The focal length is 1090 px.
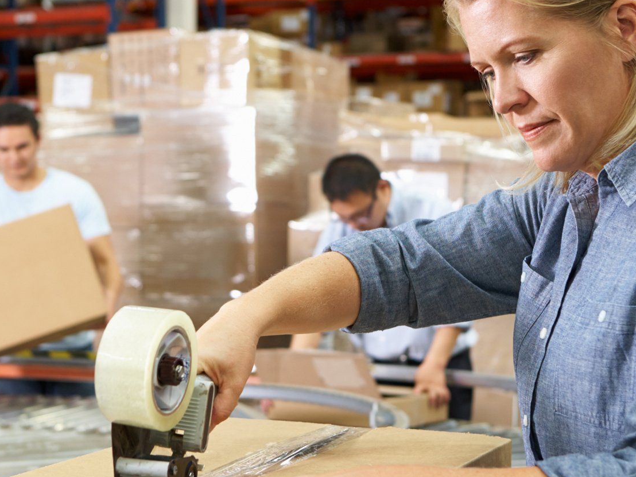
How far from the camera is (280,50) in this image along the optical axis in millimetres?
4920

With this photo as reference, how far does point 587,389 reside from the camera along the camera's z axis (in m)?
1.12

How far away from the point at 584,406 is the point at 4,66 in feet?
32.4

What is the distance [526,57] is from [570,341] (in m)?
0.30

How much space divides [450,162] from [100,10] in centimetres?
333

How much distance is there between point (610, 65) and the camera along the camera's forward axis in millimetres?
1134

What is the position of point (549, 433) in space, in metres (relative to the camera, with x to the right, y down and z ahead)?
(0.25, 0.21, 1.19)

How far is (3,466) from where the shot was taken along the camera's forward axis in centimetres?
280

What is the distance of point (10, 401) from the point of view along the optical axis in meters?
3.83

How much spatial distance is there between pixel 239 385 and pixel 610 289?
0.43 m

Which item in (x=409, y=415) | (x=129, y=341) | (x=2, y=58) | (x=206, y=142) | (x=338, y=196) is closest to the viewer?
(x=129, y=341)

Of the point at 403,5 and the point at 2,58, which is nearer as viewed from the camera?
the point at 403,5

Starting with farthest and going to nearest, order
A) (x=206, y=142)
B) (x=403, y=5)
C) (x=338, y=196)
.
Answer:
(x=403, y=5), (x=206, y=142), (x=338, y=196)

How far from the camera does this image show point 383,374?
3611 mm

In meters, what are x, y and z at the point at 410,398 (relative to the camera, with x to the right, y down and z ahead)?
(0.25, 0.44, 2.97)

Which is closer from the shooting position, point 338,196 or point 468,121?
point 338,196

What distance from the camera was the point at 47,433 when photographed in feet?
10.5

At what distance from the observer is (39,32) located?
9.03 meters

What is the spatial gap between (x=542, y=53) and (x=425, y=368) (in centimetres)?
236

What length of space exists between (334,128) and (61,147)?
1.34m

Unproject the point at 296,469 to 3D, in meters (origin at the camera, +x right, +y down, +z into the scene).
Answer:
(-0.02, 0.25, 1.18)

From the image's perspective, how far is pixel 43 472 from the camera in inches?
46.2

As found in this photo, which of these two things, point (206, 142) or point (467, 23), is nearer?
point (467, 23)
